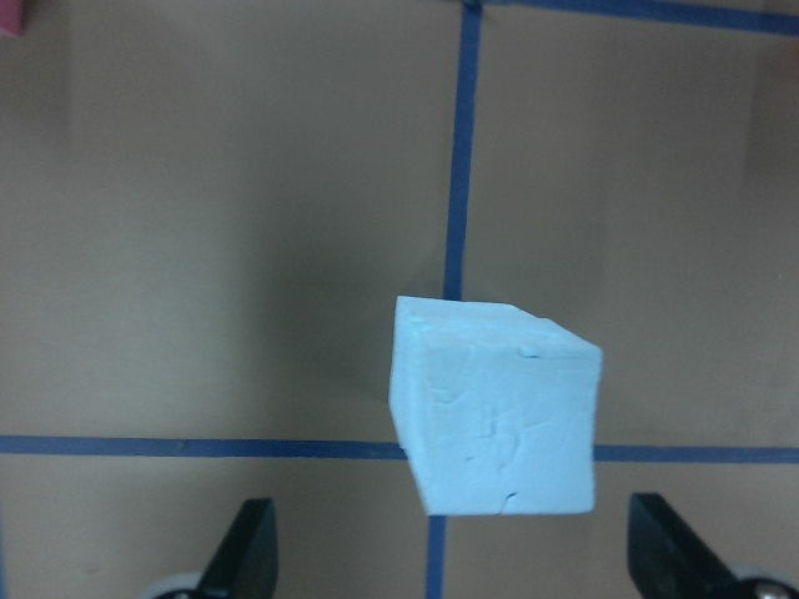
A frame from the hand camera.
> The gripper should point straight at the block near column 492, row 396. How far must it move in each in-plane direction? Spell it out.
right two centimetres, up two centimetres
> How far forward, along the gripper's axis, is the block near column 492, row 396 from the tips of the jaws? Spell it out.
three centimetres
